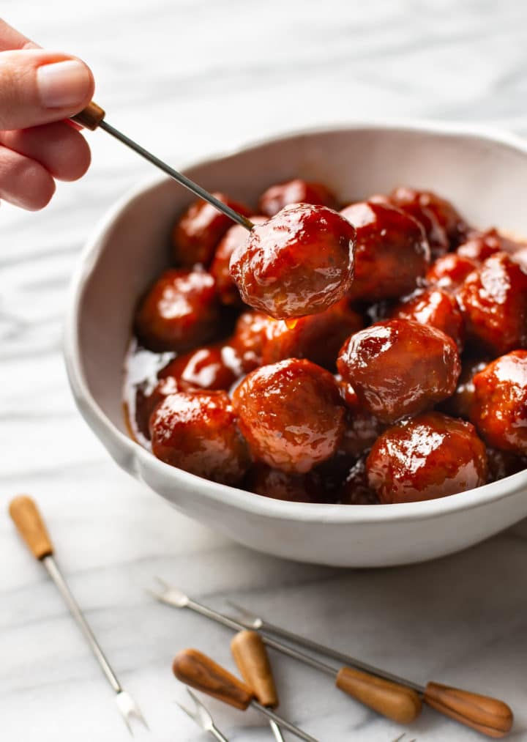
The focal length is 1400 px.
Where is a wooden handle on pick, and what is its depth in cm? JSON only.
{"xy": [380, 694], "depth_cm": 35.6}
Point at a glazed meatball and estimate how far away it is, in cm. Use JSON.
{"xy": [295, 261], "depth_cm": 33.2}
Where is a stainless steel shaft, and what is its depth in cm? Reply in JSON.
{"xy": [177, 176], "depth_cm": 33.9}
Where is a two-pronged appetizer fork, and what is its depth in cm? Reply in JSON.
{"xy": [45, 556], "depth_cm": 39.8}
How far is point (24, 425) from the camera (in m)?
0.434
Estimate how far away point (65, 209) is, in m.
0.508
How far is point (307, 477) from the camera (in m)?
0.364
